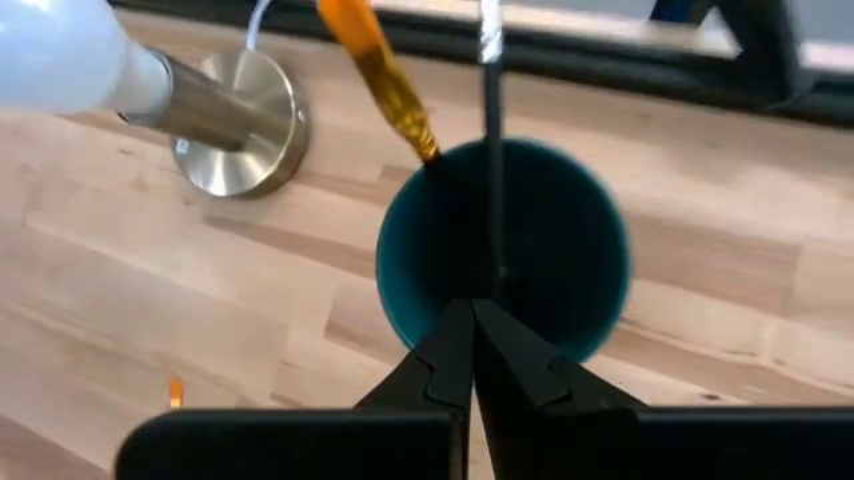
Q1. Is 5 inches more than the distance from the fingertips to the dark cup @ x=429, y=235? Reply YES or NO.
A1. YES

